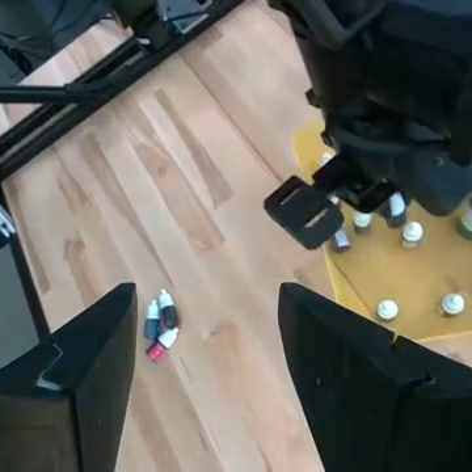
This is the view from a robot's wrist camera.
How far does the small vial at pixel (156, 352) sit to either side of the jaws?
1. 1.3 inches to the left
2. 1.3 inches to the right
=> 1. 1.3 inches to the left
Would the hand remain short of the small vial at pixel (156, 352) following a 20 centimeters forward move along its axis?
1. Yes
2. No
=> 1. Yes
